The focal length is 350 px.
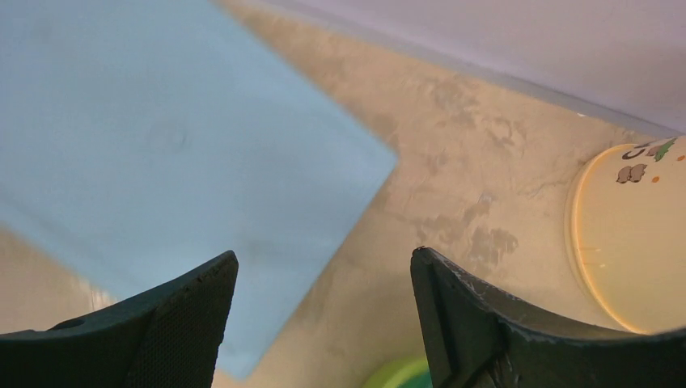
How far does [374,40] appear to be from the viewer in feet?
1.235

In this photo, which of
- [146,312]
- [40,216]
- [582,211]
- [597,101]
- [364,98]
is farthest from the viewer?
[597,101]

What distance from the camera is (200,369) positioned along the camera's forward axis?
107 mm

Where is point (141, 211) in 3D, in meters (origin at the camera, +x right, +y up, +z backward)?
(-0.129, -0.009, -0.215)

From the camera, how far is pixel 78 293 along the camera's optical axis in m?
0.264

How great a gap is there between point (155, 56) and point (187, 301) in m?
0.197

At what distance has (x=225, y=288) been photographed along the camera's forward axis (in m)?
0.131

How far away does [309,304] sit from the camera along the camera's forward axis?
1.023ft

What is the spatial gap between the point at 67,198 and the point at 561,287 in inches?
18.35

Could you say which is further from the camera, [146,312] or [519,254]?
[519,254]

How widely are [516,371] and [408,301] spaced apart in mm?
286

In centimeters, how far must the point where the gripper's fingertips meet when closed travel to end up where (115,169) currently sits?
15.6

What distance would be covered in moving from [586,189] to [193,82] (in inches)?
16.58

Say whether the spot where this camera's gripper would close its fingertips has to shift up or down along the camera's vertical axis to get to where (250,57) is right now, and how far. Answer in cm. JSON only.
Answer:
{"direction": "up", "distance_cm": 12.4}

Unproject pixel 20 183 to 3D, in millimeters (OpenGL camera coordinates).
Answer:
(-188, 8, -197)

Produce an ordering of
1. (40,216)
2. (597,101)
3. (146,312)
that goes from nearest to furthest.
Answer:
(146,312) → (40,216) → (597,101)

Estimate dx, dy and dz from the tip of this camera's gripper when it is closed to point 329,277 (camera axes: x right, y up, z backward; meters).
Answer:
(-0.009, -0.049, -0.173)

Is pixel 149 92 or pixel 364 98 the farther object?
pixel 364 98

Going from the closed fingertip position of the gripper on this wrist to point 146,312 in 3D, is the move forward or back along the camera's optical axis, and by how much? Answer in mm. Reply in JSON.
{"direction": "back", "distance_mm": 68}

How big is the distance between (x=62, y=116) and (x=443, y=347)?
245 millimetres

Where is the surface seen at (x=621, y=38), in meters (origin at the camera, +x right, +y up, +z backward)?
(0.286, 0.166, -0.360)

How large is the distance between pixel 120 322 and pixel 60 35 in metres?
0.230

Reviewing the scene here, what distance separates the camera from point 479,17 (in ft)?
1.165

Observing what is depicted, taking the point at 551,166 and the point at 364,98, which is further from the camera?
the point at 551,166

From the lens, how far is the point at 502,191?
0.393 m

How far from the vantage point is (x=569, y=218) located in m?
0.405

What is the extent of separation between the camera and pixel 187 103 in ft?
0.752
